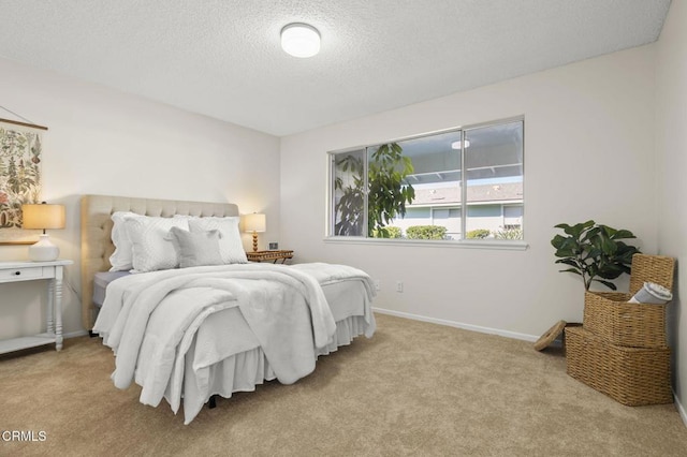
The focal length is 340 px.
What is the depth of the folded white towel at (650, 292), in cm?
195.7
